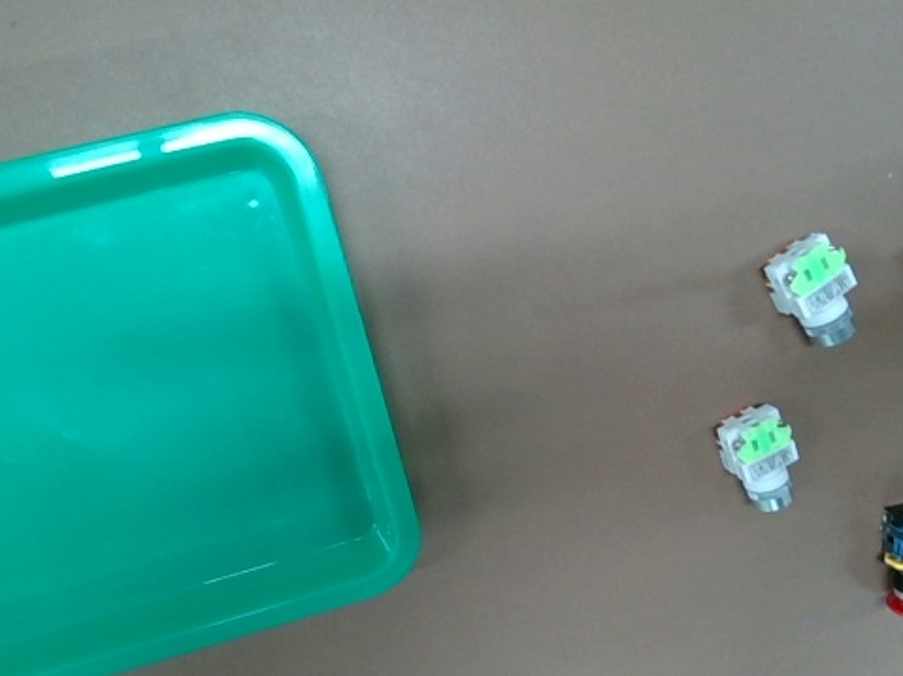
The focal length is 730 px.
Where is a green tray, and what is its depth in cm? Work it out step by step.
Position in the image: (385, 477)
Endpoints: (32, 157), (144, 664)
Span in the image = sqrt((144 - 32)^2 + (664 - 157)^2) = 519 px
Actual span ≈ 26.8 cm
Distance from the camera = focal length * actual span / span in the image = 730 * 26.8 / 519 = 37.7 cm
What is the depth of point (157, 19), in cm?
34.3
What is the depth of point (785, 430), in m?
0.444
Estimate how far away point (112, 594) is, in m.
0.422
